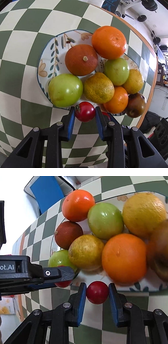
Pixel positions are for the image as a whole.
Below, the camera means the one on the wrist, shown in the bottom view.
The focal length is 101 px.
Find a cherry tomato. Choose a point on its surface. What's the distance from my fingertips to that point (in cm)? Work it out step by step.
Where the fingertips would meet: at (97, 287), depth ≈ 12.9 cm
Cherry tomato: at (97, 292), depth ≈ 11.5 cm
Ahead = object depth - fingertip depth = 11.5 - 12.9 = -1.4 cm
Right of the fingertips ≈ -0.1 cm
Down from the fingertips ≈ 0.2 cm
Total distance = √(ahead² + right² + down²) = √((-1.4)² + (-0.1)² + 0.2²) = 1.4 cm
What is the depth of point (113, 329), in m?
0.152
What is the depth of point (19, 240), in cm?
51.9
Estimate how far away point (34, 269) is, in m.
0.081
